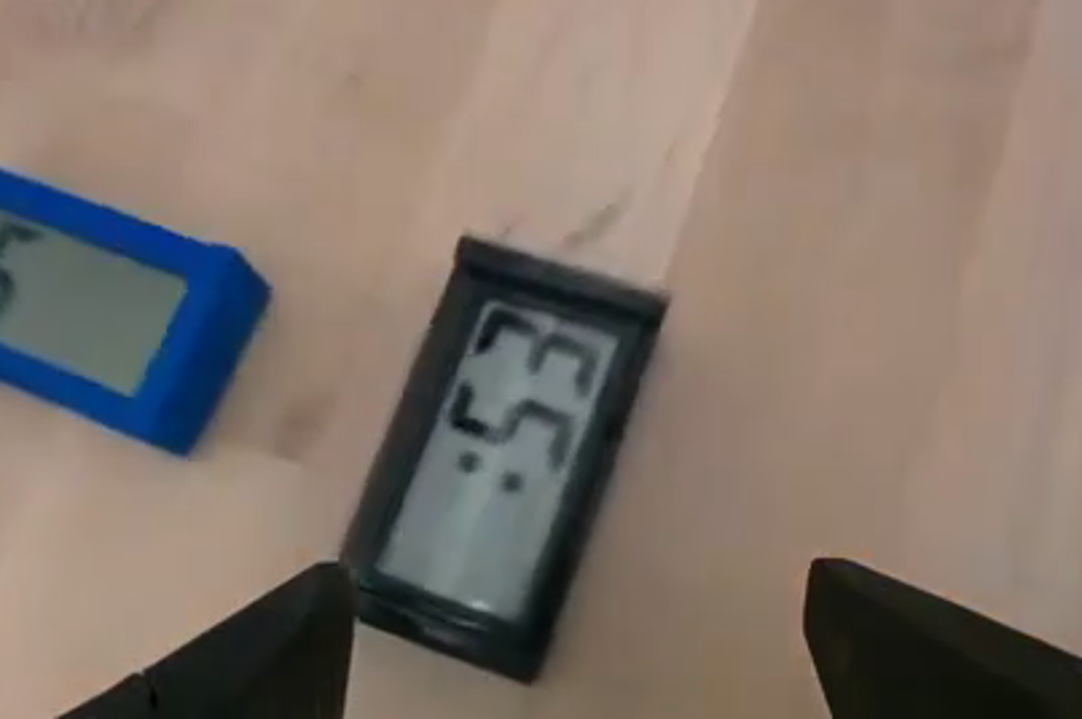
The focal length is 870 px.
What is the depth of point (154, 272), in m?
0.148
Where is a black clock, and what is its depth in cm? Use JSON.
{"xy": [492, 470], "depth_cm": 13.5}
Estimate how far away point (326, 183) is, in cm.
16.3
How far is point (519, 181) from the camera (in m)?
0.160
